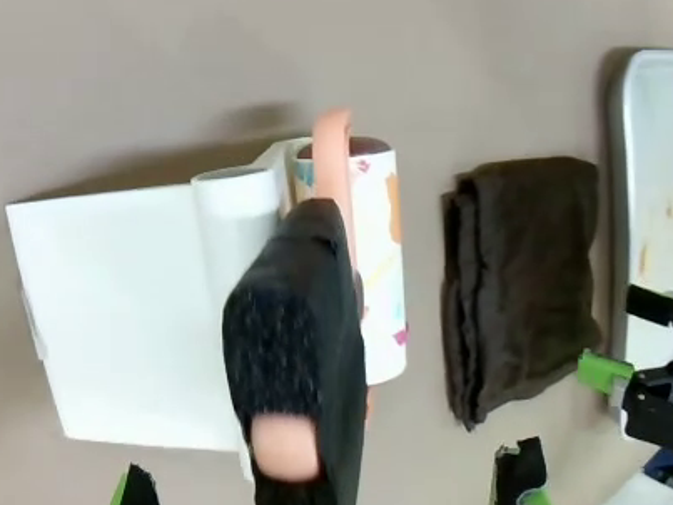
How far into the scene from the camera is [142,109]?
0.785ft

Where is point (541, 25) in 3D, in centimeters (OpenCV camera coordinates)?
(14.7, -15.9, 39.4)

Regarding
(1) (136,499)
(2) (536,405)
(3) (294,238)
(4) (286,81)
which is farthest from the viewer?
(2) (536,405)

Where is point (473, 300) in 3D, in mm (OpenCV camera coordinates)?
(85, 29, 368)

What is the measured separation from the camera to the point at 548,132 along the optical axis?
0.411 m

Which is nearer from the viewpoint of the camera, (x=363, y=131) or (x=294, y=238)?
(x=294, y=238)

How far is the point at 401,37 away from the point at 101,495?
28.0 centimetres

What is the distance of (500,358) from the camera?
1.262ft

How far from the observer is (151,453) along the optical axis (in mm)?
264

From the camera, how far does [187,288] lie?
201 mm

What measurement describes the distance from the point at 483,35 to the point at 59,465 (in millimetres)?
336

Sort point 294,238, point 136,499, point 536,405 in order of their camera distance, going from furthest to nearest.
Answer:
1. point 536,405
2. point 294,238
3. point 136,499

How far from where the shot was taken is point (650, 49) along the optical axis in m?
0.459

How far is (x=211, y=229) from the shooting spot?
17.9 centimetres

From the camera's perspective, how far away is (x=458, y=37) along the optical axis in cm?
34.5

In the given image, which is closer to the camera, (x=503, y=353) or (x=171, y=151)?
(x=171, y=151)

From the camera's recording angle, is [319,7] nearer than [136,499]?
No

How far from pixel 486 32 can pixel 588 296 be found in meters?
0.220

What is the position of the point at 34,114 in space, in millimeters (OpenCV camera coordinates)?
(-116, -55, 212)

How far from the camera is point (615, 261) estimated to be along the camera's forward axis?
1.585ft

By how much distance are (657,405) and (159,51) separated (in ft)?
1.054

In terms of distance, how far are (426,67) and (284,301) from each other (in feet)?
0.817

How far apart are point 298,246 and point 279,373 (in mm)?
35
